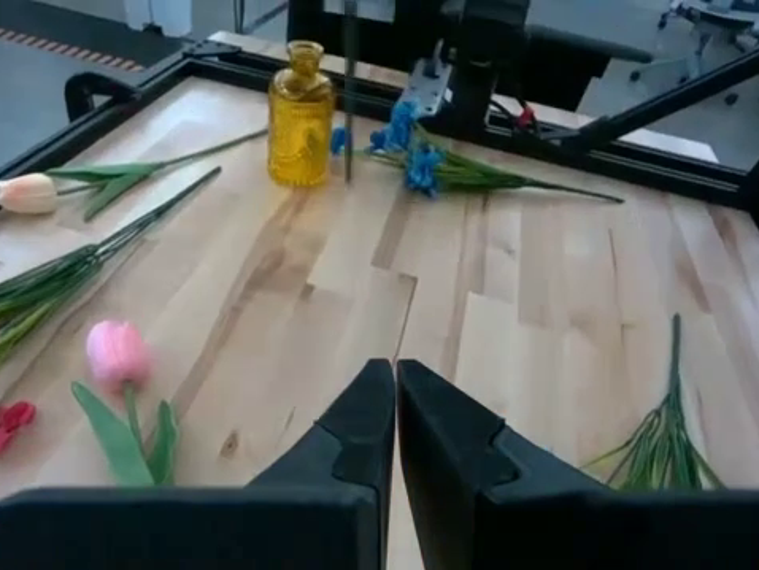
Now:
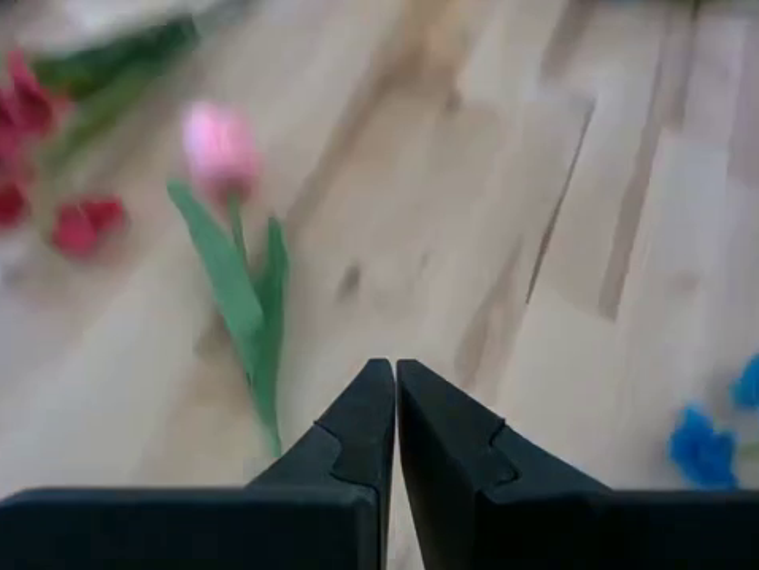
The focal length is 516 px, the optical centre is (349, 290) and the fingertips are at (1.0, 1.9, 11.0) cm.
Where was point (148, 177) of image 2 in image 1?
[56, 382]
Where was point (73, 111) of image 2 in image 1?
out of view
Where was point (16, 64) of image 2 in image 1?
out of view
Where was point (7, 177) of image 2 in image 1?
out of view
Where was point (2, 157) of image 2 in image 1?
out of view
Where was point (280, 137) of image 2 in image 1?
[167, 334]
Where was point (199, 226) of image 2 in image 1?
[98, 416]
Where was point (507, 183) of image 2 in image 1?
[352, 349]
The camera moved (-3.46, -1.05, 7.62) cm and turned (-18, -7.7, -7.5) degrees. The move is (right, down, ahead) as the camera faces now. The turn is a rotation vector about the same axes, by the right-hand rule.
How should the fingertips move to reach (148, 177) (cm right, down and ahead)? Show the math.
Match in image 1: (56, 382)
Lens distortion: small
Corrected for the turn = (56, 382) rotated by (18, 7.7, 7.5) degrees = (142, 186)
Parallax in y = 186 - 177 = 9 px, too small to triangulate
Estimated depth ≈ 26.8 cm
Right of the camera = (x - centre x) * depth / focal length = (148 - 349) * 26.8 / 516 = -10.4 cm
Down from the camera = (y - centre y) * depth / focal length = (177 - 290) * 26.8 / 516 = -5.9 cm
Offset = (right, down, depth) - fingertips = (-10.4, -5.9, 26.8) - (1.0, 1.9, 11.0) = (-11.4, -7.8, 15.8) cm
If I closed now, would that point be between the fingertips? no
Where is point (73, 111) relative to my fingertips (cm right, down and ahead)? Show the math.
Match in image 1: out of view, so can't triangulate
Estimated depth ≈ 26.9 cm
Right of the camera = (x - centre x) * depth / focal length = (73 - 349) * 26.9 / 516 = -14.4 cm
Down from the camera = (y - centre y) * depth / focal length = (111 - 290) * 26.9 / 516 = -9.3 cm
Offset = (right, down, depth) - fingertips = (-14.4, -9.3, 26.9) - (1.0, 1.9, 11.0) = (-15.4, -11.2, 15.9) cm
If I closed now, would that point be between the fingertips? no
